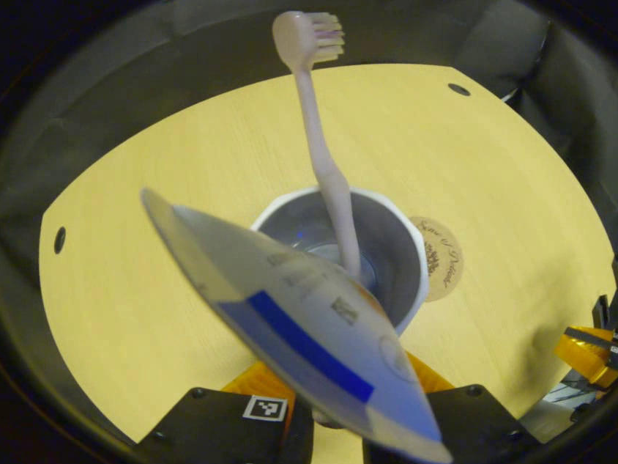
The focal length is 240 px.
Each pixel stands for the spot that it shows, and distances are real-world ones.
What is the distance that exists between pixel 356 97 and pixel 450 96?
234 millimetres

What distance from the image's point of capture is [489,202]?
262 millimetres

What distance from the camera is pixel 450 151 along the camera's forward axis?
301mm

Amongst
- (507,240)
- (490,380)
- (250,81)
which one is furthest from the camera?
(250,81)

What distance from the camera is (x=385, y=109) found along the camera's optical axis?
0.343 meters

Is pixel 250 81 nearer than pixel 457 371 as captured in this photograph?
No

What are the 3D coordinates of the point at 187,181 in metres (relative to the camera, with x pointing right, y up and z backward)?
(-0.182, 0.084, -0.303)

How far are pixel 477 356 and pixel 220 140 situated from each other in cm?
50.2

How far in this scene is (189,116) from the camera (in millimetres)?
371

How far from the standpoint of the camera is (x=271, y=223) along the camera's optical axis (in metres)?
0.141

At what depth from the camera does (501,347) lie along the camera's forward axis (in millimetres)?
180

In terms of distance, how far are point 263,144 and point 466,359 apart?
0.424 m

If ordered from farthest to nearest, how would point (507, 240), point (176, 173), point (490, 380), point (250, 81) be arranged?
point (250, 81) > point (176, 173) > point (507, 240) > point (490, 380)

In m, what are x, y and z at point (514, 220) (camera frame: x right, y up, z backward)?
(0.304, 0.023, -0.247)

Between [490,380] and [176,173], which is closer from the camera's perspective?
[490,380]

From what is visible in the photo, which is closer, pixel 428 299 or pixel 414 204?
pixel 428 299

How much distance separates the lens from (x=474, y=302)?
0.214 metres

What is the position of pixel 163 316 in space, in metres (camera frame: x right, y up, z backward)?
(-0.185, -0.115, -0.231)

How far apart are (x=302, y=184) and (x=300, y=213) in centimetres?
14.5

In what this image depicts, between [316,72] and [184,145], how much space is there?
334 mm

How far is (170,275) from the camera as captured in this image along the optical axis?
9.87 inches

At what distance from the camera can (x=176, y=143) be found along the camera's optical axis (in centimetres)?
34.1

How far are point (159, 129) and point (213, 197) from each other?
0.935 ft
